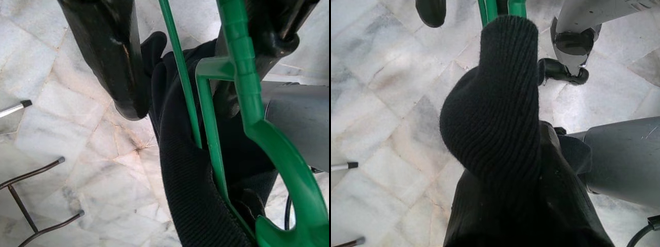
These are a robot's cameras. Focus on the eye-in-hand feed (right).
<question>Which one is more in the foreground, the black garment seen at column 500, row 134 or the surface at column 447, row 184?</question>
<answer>the black garment seen at column 500, row 134</answer>
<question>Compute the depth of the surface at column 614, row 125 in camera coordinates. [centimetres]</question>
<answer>21.6 centimetres</answer>
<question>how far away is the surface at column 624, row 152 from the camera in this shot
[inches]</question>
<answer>7.4 inches</answer>
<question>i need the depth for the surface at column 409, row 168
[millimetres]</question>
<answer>804 millimetres</answer>
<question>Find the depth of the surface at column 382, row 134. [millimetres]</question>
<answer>812 millimetres</answer>
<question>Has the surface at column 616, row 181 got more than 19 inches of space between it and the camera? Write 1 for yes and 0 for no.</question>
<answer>0</answer>
